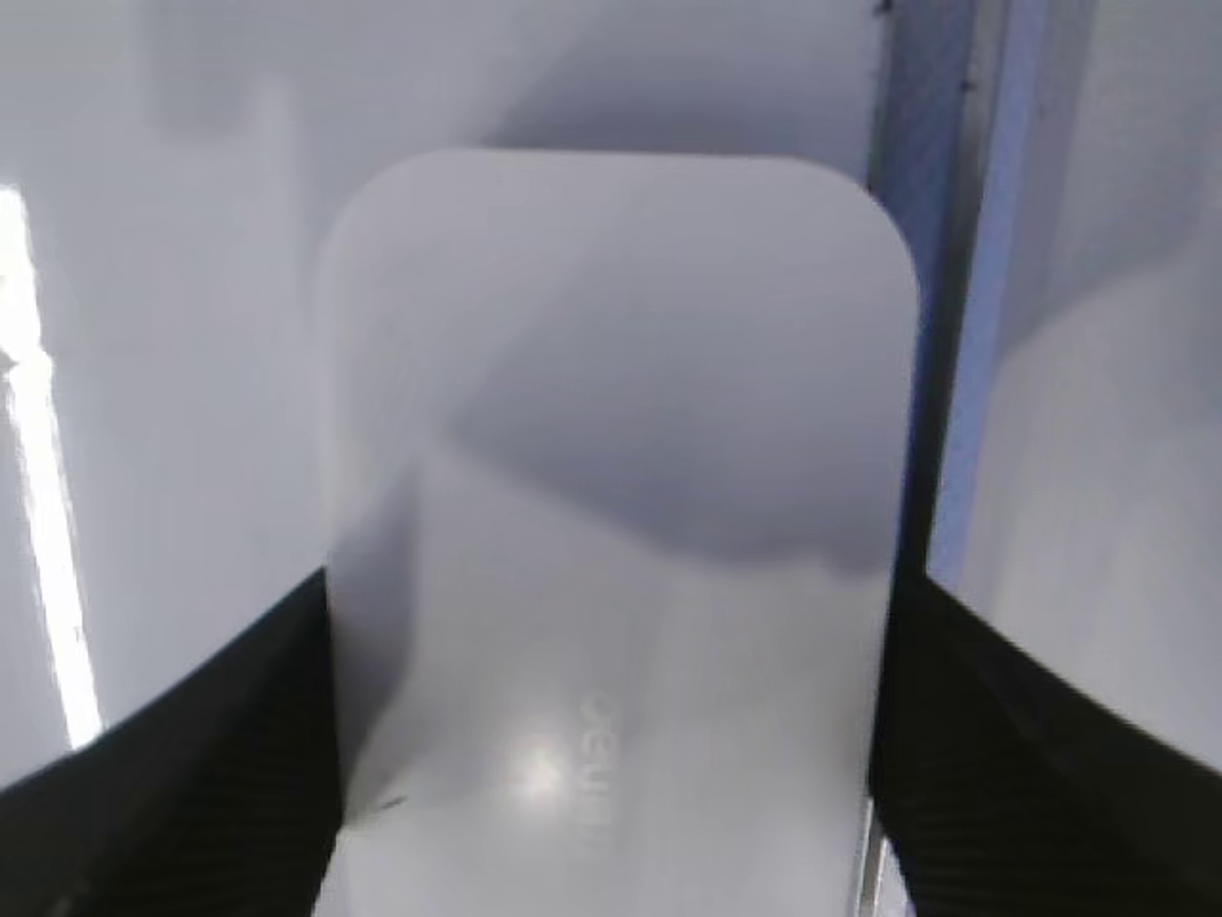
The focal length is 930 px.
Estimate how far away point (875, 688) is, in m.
0.107
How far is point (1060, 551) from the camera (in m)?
0.146
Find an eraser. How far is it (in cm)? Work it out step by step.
Pixel: (611, 438)
Endpoints: (335, 533), (896, 533)
Apparent size = 896 - 335 = 561 px
True size ≈ 6.0 cm
Distance from the camera = focal length · true size / apparent size = 930 · 6.0 / 561 = 9.9 cm
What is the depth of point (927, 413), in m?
0.136
